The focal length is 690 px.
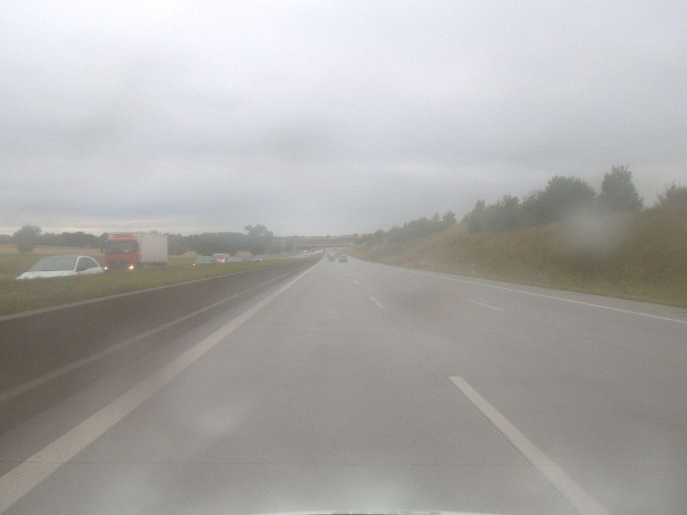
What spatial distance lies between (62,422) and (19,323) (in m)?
0.98

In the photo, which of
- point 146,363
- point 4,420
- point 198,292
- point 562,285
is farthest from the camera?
point 562,285

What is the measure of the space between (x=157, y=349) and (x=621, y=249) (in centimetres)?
3892

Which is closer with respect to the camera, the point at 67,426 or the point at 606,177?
the point at 67,426

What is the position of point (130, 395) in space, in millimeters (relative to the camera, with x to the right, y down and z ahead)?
(-2297, 1417, 7516)

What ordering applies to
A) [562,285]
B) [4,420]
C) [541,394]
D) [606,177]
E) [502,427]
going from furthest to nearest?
[606,177] > [562,285] > [541,394] > [502,427] > [4,420]

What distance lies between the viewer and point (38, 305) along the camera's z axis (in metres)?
8.41

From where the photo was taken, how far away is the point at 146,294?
11019 millimetres

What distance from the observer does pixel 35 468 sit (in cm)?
498

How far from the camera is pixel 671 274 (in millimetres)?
33003

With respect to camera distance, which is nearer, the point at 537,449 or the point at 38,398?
the point at 537,449

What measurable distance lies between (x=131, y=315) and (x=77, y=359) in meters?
2.31

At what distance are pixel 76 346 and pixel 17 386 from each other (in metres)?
1.46

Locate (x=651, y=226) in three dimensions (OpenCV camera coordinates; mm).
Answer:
(20475, -1962, 45958)

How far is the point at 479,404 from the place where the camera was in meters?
7.13

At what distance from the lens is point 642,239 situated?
43.9 m

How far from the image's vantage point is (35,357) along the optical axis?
6.69 metres

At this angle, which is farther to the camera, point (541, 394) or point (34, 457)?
point (541, 394)

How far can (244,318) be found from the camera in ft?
54.8

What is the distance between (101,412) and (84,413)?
0.53ft

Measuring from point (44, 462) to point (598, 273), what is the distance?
3977 cm

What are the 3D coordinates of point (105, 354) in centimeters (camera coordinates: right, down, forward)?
(-294, 114, 860)

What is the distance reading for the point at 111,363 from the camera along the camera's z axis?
28.4 ft
